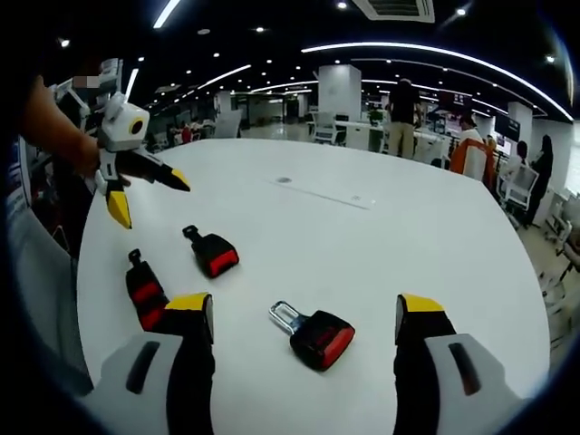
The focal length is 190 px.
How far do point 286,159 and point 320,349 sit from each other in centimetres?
74.3

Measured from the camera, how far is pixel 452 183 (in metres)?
0.61

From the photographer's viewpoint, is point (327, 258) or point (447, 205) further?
point (447, 205)

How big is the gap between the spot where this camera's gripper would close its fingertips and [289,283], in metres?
0.12

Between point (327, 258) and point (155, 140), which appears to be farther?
point (155, 140)

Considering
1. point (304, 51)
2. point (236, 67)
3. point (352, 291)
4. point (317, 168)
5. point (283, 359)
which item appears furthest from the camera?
point (236, 67)

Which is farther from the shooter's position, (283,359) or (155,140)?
(155,140)

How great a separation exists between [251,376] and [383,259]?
0.24 m

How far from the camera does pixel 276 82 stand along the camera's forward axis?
5074 mm

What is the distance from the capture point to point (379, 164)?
77.3 centimetres

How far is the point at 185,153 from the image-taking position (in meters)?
1.10

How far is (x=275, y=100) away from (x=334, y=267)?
20.856 feet

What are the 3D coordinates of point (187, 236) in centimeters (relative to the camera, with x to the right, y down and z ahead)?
(-20.4, 4.2, 31.9)

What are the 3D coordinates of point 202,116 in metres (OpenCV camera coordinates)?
(-2.940, -3.102, 4.976)

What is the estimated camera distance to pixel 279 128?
17.100 ft

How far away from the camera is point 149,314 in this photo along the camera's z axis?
0.470ft

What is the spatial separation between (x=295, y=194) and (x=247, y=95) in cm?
630.9

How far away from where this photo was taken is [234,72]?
418.1 cm

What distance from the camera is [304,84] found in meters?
4.95

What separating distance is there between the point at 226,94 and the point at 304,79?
8.357 ft

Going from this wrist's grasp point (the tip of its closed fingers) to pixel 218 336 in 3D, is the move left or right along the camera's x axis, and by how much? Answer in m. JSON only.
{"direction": "left", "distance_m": 0.087}

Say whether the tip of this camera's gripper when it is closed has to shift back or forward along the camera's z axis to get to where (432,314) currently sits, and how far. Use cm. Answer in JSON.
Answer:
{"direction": "back", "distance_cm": 6.0}

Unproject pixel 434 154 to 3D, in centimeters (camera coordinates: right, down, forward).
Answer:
(189.8, -82.4, 203.2)

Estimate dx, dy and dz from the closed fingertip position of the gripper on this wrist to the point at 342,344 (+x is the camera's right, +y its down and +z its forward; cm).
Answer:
(3.8, 5.5, 1.5)

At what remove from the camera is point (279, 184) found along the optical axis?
21.26 inches

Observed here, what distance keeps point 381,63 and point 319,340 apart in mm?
5705

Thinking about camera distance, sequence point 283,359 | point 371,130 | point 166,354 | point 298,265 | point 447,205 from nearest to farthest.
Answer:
1. point 166,354
2. point 283,359
3. point 298,265
4. point 447,205
5. point 371,130
